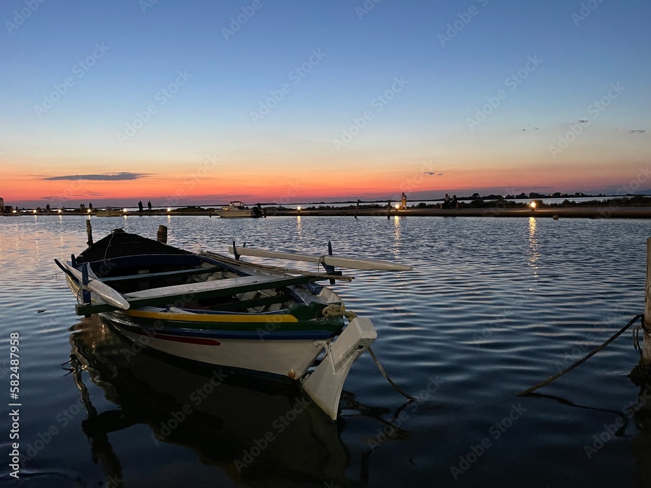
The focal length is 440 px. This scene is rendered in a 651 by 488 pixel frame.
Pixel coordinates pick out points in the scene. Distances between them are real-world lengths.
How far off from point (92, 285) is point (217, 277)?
3902 mm

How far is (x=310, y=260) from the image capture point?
991 centimetres

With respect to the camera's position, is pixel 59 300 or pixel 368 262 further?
pixel 59 300

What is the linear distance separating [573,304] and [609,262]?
27.6 ft

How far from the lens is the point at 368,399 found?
6.57 metres

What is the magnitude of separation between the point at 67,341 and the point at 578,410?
9851 millimetres

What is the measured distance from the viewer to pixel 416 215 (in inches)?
2168

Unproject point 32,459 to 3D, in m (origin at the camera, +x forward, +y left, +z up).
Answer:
(5.32, 3.51, -2.58)

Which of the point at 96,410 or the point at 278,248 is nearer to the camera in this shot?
the point at 96,410

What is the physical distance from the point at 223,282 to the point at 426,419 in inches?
190

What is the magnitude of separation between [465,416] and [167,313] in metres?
4.70

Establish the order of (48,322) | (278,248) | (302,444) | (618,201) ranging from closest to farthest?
(302,444) < (48,322) < (278,248) < (618,201)

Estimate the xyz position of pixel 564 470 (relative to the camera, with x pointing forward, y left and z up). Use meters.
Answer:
(4.81, -2.58, -2.45)

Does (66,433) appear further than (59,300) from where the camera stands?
No

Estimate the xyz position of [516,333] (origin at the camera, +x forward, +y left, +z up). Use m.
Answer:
(9.18, -3.94, -1.85)

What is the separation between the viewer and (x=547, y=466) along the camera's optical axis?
16.0ft

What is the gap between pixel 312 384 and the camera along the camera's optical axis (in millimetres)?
6453

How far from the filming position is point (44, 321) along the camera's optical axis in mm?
11258

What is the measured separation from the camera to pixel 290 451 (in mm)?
5367

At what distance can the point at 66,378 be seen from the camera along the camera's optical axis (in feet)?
25.5

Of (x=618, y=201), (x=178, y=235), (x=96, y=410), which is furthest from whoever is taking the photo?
(x=618, y=201)

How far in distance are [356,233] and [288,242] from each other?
26.1 ft

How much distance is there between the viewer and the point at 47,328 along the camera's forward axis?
34.8ft
